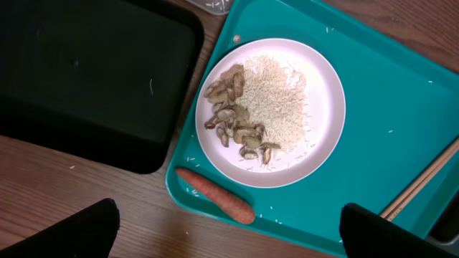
The forward offset of the teal tray near (402, 89) from the gripper's fingertips along the tool axis is 23.5 cm.
Measured left/right from the fingertips, the orange sausage-like stick near (237, 208) sits 1.0 cm to the right.
The Euclidean distance from the gripper fingertips to the black tray near (88, 49) is 26.4 cm.
The round white plate near (290, 167) lies ahead of the gripper tips, along the gripper axis, by 19.6 cm.
